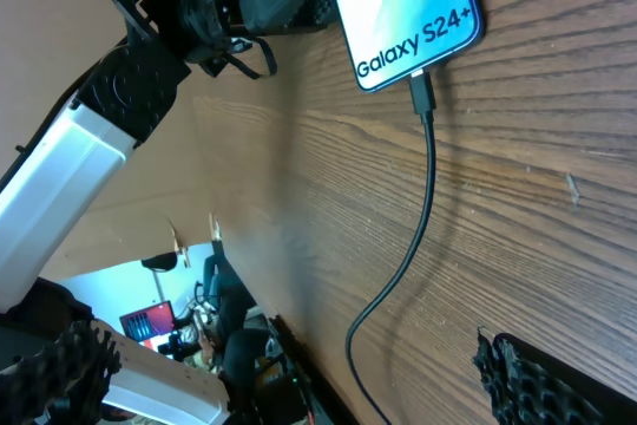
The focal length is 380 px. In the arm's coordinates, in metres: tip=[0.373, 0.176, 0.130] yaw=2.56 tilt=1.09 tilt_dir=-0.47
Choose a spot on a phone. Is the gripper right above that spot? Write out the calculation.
Phone: at (405, 33)
Where the gripper would land: (616, 216)
Error right in the image ≈ -0.114 m
Error up in the image ≈ 0.058 m
Image right, in the arm's axes = (cos(yaw), sin(yaw)) = (cos(2.56), sin(2.56)) = (-0.836, 0.549)
Image up, in the arm's axes = (-sin(yaw), cos(yaw)) = (-0.549, -0.836)
Move = error right · image right + error up · image up = -0.114 · (-0.836, 0.549) + 0.058 · (-0.549, -0.836) = (0.063, -0.111) m
New position = tip + move = (0.373, 0.176) + (0.063, -0.111) = (0.436, 0.065) m
Distance to move = √(0.063² + (-0.111)²) = 0.128 m
Lined up (within 0.02 m)? 0.128 ≥ 0.02, so no
